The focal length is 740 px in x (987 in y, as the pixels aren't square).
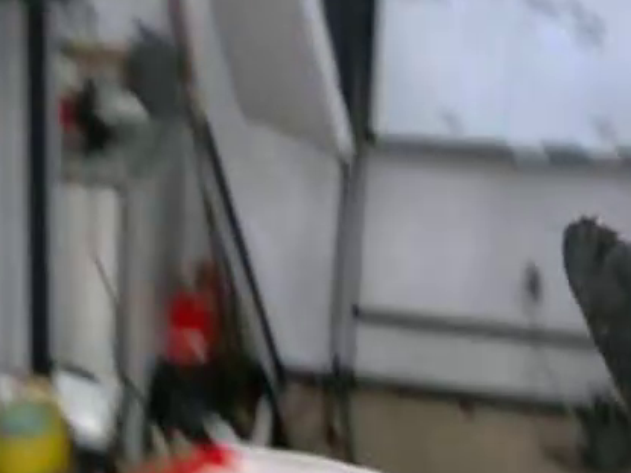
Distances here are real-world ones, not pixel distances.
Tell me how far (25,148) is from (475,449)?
1.986 metres

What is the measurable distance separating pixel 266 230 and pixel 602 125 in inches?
49.29

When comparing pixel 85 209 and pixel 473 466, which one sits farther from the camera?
pixel 473 466

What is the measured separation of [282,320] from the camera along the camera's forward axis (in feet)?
10.250

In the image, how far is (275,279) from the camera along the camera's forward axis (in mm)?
3090

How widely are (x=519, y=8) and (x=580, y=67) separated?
257mm

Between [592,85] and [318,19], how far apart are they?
1.481 metres

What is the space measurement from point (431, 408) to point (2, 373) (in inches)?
79.12

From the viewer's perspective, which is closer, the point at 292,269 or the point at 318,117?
the point at 318,117

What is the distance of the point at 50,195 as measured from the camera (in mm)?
1406

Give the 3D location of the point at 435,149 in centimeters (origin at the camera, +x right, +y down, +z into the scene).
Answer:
(44.4, -24.6, 292.2)

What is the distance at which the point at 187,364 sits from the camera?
2.629m

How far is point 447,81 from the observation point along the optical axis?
8.728 ft

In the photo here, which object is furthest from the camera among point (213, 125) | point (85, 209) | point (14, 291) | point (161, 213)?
point (213, 125)

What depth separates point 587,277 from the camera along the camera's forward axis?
5.12 inches

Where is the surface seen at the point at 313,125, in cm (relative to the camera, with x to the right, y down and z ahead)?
(-0.9, -18.7, 169.4)

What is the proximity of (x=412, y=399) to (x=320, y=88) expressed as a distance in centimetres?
168.7

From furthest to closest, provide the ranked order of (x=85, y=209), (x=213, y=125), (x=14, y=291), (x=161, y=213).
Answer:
(x=213, y=125) > (x=161, y=213) > (x=85, y=209) > (x=14, y=291)

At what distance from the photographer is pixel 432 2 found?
8.588 feet

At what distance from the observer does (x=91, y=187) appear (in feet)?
5.901

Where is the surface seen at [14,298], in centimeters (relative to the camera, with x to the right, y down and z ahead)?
(-57.8, 9.0, 136.2)

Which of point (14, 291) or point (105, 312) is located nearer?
point (14, 291)

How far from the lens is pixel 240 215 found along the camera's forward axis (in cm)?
304.3
